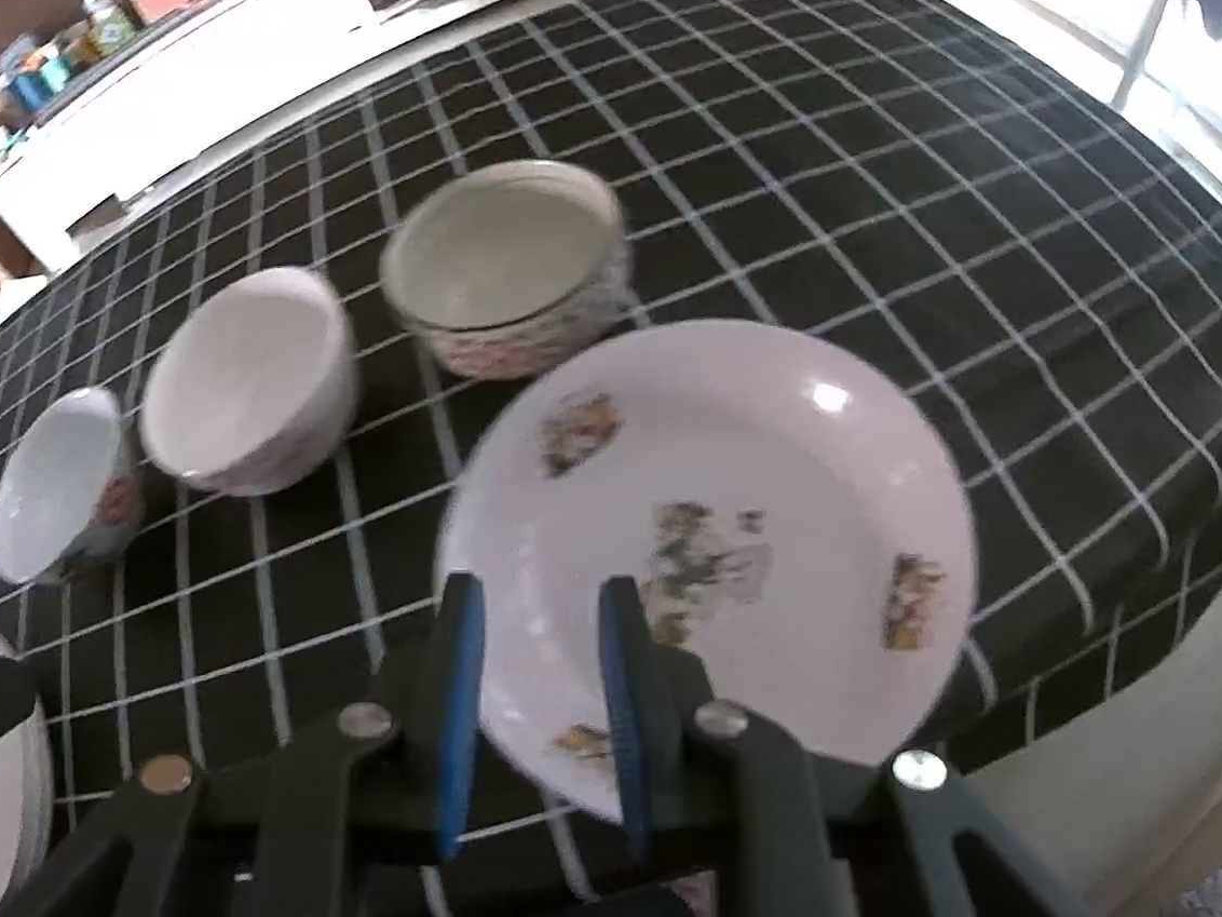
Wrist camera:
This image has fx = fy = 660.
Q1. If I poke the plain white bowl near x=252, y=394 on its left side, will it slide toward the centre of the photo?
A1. yes

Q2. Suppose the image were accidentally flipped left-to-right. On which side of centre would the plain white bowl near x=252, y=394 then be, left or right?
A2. right

